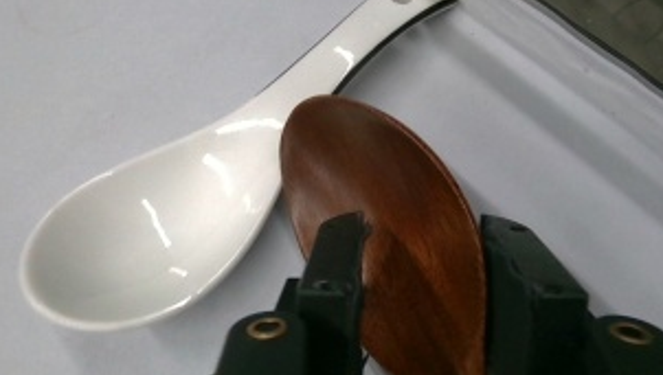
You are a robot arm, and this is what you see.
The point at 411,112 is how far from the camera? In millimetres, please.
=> approx. 131 mm
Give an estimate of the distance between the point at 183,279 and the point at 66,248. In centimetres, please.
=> approx. 2.7 cm
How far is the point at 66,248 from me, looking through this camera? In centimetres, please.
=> approx. 11.0 cm
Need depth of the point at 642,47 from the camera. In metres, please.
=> approx. 0.117 m
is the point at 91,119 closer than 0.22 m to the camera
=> yes
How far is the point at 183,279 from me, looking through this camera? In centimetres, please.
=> approx. 10.5 cm
